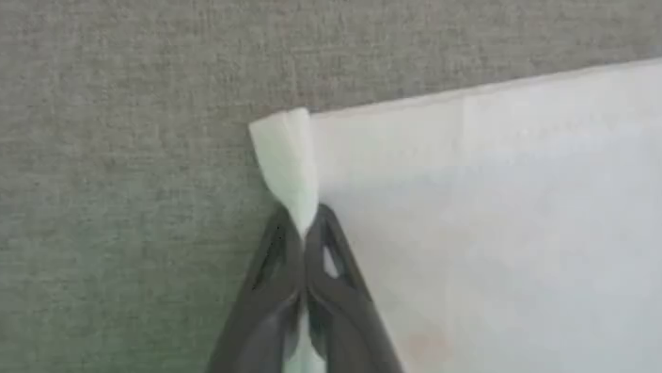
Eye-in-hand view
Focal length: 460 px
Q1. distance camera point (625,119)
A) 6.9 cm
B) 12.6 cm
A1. B) 12.6 cm

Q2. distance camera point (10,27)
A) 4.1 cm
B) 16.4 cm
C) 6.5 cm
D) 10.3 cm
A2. D) 10.3 cm

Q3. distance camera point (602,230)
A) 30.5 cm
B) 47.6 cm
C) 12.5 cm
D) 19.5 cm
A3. C) 12.5 cm

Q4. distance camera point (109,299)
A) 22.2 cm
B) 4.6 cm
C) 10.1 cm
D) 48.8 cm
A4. C) 10.1 cm

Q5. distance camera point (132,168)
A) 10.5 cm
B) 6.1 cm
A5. A) 10.5 cm

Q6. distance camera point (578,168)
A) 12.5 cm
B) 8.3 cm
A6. A) 12.5 cm

